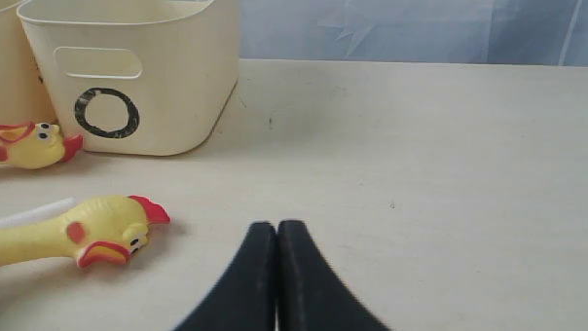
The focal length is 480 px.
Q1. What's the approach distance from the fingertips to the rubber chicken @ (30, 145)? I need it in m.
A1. about 0.315 metres

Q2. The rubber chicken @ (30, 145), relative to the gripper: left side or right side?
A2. left

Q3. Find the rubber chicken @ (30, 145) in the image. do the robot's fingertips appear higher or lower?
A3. lower

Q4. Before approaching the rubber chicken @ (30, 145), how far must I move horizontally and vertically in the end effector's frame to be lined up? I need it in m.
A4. left 0.224 metres and down 0.100 metres

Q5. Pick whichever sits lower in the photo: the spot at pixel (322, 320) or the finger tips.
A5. the spot at pixel (322, 320)

